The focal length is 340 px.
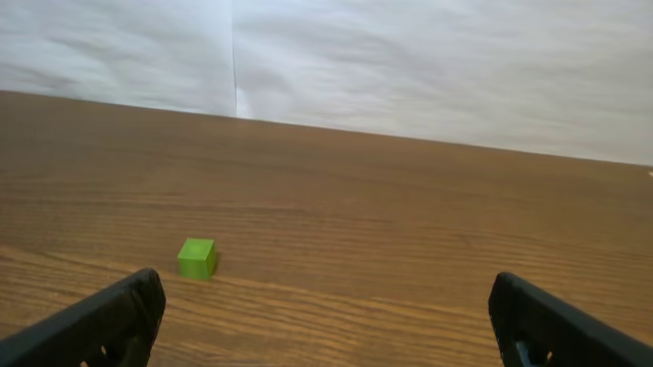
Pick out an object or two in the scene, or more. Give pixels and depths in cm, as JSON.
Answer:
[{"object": "green cube", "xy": [197, 258], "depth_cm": 30.6}, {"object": "white wall", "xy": [409, 61], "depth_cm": 55.5}]

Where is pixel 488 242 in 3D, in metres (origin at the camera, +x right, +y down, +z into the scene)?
(0.194, 0.065, 0.395)

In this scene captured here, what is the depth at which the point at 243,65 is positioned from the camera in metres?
0.59

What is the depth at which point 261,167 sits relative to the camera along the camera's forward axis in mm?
495

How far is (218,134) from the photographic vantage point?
0.58m

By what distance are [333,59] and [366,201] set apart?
0.887 ft

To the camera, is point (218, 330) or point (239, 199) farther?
point (239, 199)

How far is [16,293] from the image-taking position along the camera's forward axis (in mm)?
287

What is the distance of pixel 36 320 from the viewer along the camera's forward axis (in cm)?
26.5

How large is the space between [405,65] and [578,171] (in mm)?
348

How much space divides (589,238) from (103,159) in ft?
2.18

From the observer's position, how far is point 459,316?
302 millimetres

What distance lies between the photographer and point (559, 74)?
537 millimetres

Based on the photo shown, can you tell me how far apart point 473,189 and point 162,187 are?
0.44m

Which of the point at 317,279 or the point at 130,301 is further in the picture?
the point at 317,279

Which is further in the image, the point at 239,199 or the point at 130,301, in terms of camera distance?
the point at 239,199

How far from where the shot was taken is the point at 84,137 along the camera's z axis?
0.53 m

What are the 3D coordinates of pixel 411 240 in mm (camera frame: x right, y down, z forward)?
(100, 61, 385)
